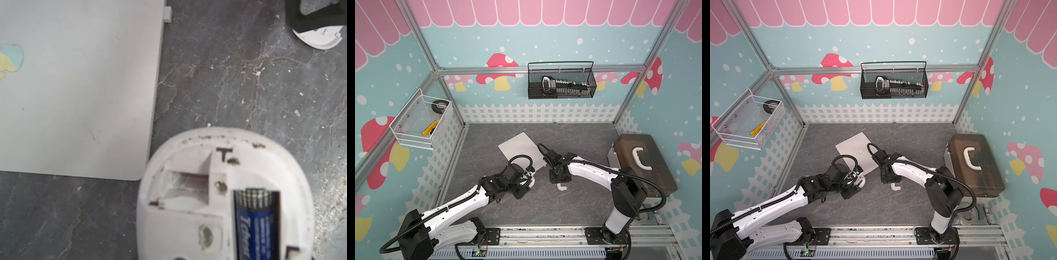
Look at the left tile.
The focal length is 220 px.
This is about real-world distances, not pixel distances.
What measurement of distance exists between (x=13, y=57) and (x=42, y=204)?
5.68 inches

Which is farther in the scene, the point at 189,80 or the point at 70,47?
the point at 70,47

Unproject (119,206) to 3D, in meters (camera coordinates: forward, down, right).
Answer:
(0.224, 0.068, -0.049)

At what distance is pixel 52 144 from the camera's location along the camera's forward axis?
24.3 centimetres

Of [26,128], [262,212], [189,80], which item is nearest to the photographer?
[262,212]

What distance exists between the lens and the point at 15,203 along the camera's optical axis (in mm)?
251

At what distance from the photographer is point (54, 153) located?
242 mm

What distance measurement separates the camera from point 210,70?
0.748 feet

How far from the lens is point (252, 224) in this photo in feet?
0.208

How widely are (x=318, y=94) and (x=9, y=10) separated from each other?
33.8 cm

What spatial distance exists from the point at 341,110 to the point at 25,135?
0.310 meters

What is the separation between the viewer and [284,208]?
0.202 ft

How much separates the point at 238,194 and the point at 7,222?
262 mm

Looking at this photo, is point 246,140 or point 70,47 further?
point 70,47

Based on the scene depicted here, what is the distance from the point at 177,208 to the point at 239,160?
2.4cm

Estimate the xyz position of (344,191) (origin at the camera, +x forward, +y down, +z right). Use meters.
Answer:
(0.174, 0.053, 0.156)

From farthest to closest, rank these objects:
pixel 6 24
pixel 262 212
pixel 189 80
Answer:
pixel 6 24 → pixel 189 80 → pixel 262 212

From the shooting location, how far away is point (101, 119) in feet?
0.766

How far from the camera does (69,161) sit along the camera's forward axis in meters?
0.237

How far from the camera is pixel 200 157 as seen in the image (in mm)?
70

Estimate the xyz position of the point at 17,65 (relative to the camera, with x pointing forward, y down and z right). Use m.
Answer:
(0.268, -0.061, -0.154)

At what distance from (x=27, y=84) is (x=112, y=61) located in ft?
0.289
